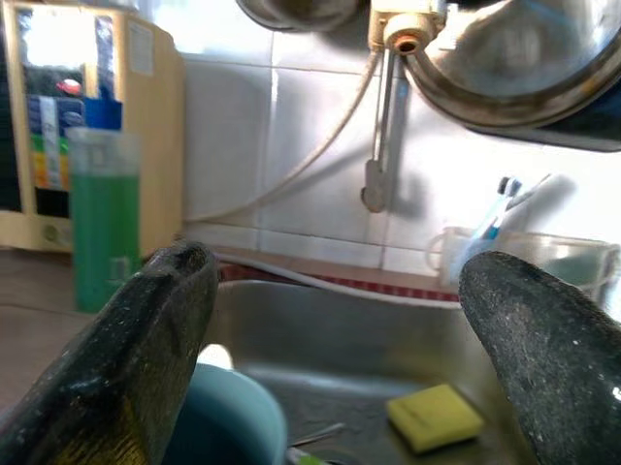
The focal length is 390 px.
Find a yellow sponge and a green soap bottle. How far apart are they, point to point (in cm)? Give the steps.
Yellow sponge: at (434, 418), depth ≈ 46.9 cm
Green soap bottle: at (104, 157), depth ≈ 34.0 cm
Gap across the image ≈ 43.9 cm
Depth gap = 46.9 - 34.0 = 12.9 cm
Straight-line distance = √(gap across the image² + depth gap²) = √(43.9² + 12.9²) = 45.8 cm
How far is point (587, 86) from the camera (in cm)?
44.3
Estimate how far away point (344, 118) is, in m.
0.482
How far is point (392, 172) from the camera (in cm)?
56.1
